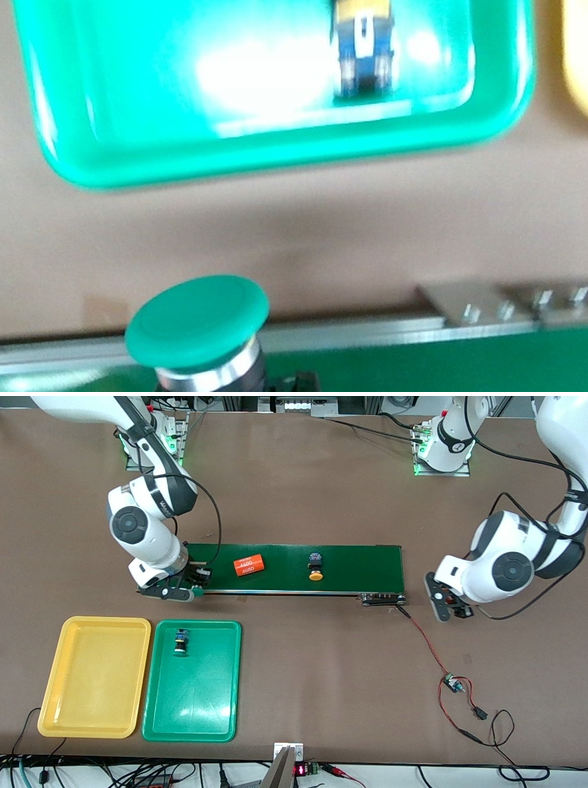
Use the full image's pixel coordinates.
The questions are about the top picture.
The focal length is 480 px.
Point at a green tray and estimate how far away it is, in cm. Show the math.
Position in the image: (246, 140)
Edge pixels: (22, 60), (535, 60)
Size in the image = 535 - 22 = 513 px
True size ~ 25.4 cm
Distance from the camera = focal length * true size / size in the image = 480 * 25.4 / 513 = 23.8 cm
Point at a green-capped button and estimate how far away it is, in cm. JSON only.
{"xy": [198, 325], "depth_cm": 12.8}
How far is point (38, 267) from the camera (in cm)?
29.1
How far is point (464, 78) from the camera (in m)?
0.25
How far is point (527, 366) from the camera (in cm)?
20.3
